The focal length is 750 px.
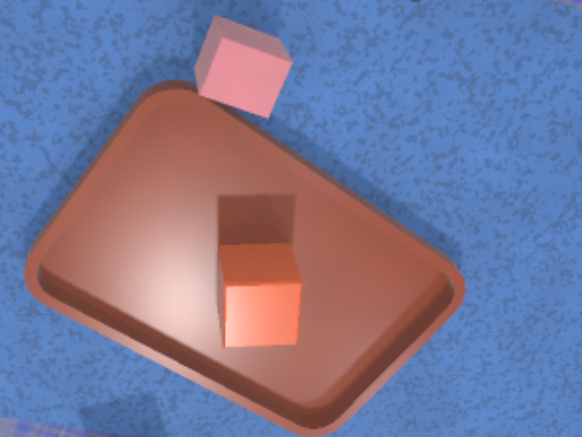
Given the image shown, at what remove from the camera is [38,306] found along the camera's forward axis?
0.493 meters

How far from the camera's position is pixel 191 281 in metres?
0.500

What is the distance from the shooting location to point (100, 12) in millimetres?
408

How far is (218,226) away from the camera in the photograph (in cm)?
48.4

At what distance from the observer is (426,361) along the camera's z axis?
57.3 centimetres

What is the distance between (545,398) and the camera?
24.09 inches

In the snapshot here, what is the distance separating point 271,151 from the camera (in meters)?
0.450

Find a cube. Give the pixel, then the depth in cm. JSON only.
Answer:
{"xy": [259, 294], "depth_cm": 45.7}

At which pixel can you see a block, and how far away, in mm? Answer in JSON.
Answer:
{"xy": [242, 67], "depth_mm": 389}

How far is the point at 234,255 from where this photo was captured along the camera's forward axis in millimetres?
479

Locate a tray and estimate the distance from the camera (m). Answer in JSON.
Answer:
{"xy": [238, 191], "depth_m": 0.474}
